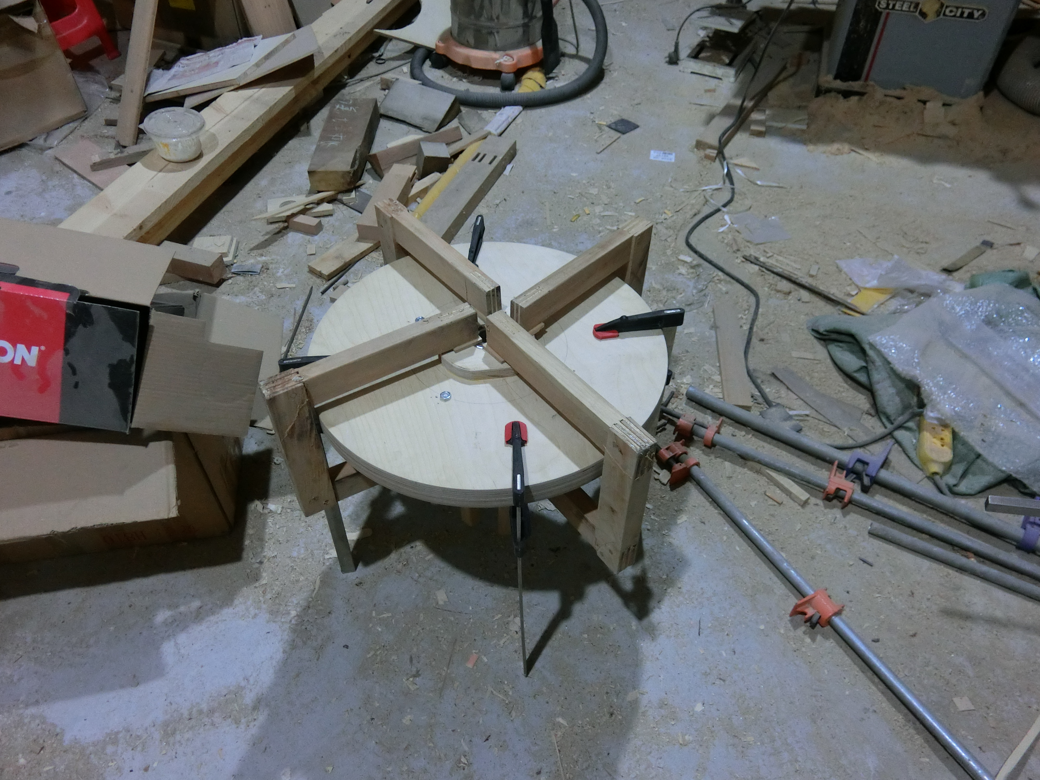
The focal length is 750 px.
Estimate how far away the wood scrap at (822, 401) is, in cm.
157.3
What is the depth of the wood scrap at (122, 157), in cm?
224.6
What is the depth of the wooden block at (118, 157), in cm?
224.6
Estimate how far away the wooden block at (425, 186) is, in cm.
214.2
